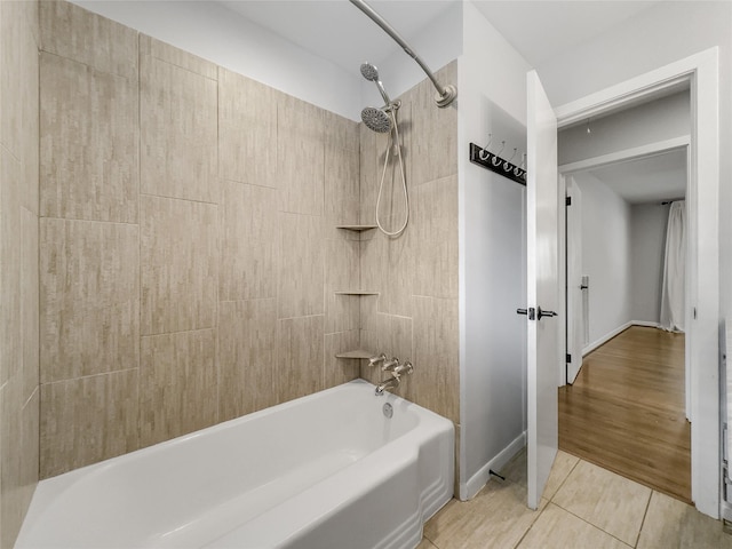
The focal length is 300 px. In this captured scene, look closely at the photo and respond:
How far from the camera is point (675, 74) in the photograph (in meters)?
1.44

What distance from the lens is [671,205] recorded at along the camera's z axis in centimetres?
522

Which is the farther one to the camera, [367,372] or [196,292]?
[367,372]

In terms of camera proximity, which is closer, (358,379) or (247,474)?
(247,474)

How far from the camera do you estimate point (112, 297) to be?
1197 mm

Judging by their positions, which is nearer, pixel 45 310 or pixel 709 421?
pixel 45 310

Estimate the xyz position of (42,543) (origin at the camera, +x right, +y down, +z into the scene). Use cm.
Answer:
(-95, 79, 88)

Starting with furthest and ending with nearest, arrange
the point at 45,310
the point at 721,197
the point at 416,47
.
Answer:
the point at 416,47 > the point at 721,197 > the point at 45,310

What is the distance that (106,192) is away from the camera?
1.18 m

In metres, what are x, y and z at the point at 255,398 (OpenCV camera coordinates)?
(-0.59, 0.66, 1.58)

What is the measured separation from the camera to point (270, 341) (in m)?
1.63

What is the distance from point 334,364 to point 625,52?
2412 millimetres

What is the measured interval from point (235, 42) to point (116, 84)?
62cm

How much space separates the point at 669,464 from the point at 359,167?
2.55m

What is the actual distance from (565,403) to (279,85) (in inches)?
125

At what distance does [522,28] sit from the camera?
65.4 inches

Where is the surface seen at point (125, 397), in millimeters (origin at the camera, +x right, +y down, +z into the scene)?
(-998, 510, 1233)

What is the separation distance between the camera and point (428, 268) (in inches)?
63.4

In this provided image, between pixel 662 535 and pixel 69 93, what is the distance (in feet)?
9.70

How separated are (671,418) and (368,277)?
2.50 meters

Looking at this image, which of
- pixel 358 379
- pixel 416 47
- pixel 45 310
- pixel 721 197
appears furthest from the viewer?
pixel 358 379

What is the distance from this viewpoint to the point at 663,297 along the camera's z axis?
527cm

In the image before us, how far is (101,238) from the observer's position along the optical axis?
1.17m
